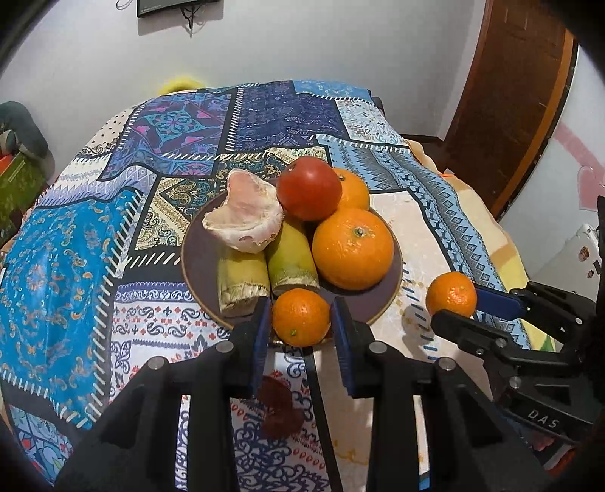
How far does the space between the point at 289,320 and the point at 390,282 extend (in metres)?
0.10

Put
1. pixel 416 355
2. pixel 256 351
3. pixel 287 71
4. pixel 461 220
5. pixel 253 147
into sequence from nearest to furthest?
pixel 256 351, pixel 416 355, pixel 461 220, pixel 253 147, pixel 287 71

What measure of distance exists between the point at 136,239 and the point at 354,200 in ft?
0.71

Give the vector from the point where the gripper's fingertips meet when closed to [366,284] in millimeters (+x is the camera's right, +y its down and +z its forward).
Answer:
(47, -6, 34)

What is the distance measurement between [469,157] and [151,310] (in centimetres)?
220.2

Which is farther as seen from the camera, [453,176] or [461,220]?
[453,176]

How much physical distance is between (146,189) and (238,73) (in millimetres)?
1059

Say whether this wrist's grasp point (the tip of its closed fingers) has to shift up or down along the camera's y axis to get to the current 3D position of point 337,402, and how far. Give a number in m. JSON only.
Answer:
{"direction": "down", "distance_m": 0.074}

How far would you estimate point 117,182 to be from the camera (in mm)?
222

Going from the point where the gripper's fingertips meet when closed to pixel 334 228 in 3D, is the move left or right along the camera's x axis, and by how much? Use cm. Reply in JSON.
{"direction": "right", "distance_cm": 2.2}

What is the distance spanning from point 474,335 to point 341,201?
14.7 cm

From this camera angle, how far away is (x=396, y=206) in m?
0.26

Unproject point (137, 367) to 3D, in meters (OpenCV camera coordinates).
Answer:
(-0.122, 0.091, 0.121)

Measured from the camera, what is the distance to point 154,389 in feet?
0.17

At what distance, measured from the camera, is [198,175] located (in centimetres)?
27.2

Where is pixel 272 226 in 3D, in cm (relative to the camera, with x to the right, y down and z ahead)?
(-2.0, -1.1, 14.7)

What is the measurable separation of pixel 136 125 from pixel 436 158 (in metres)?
2.03

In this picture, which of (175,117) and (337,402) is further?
(175,117)

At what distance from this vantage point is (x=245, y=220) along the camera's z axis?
0.14 meters

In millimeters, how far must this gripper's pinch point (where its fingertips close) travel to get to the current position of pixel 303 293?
7

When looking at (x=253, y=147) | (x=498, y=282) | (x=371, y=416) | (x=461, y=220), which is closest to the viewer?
(x=371, y=416)

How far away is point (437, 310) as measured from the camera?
0.398ft

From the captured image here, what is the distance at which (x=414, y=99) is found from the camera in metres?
1.38

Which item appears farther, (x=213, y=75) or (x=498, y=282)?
(x=213, y=75)

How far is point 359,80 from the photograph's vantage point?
115.6cm

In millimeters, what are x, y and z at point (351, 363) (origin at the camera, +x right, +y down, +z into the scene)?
(17, 42, 73)

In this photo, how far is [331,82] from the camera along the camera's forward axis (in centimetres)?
45.3
